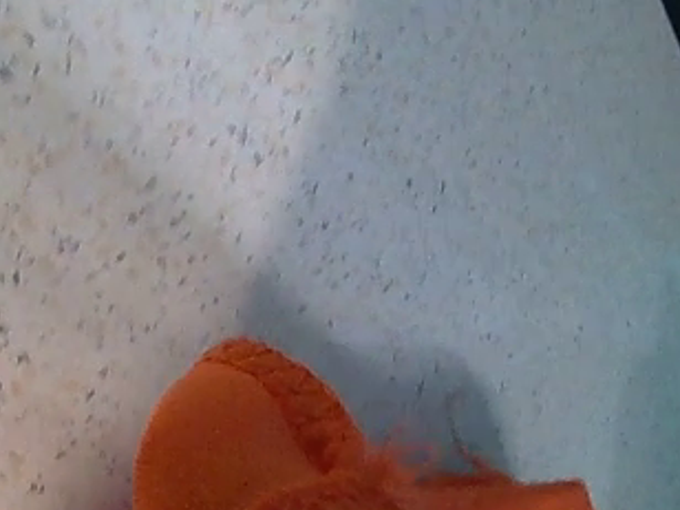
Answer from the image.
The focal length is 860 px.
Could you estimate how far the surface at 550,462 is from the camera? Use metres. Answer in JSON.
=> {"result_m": 0.467}
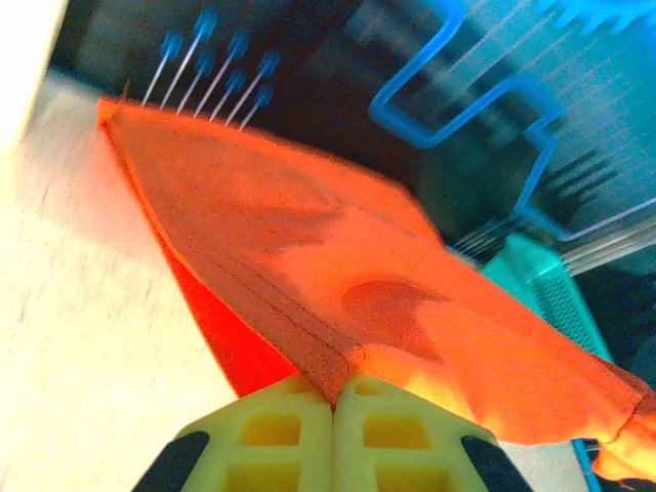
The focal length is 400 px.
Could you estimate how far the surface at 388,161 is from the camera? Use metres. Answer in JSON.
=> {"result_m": 0.587}
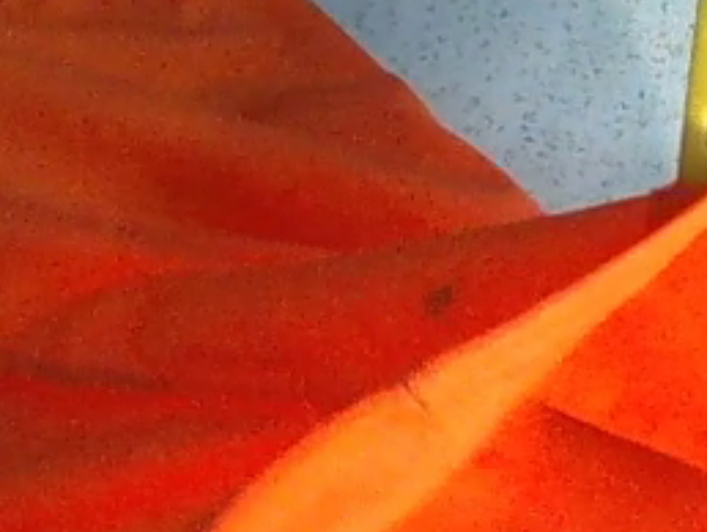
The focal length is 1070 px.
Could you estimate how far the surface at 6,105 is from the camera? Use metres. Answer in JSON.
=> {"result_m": 0.326}
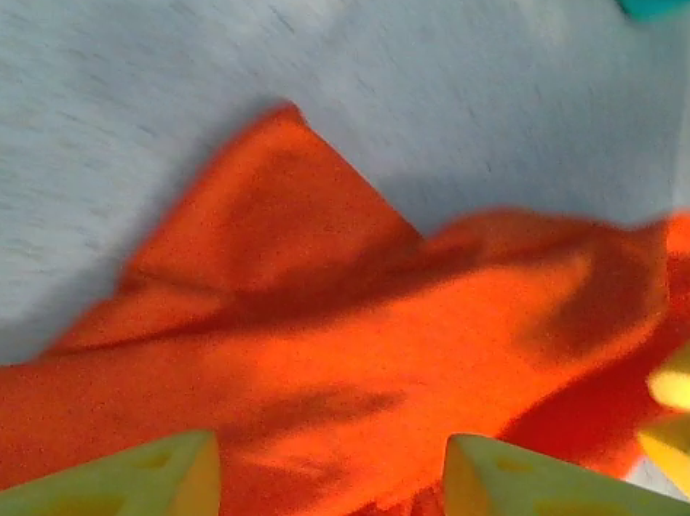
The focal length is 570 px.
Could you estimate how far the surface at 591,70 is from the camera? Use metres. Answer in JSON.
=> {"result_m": 0.462}
